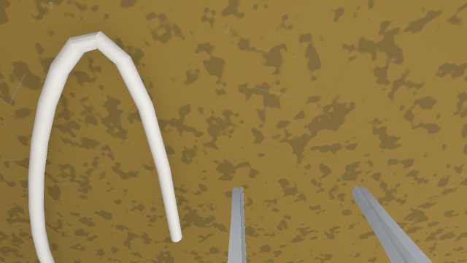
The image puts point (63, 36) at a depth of 8.4 cm.
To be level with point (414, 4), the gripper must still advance 0.8 cm.
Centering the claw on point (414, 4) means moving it 3.1 cm to the right and 7.2 cm up.
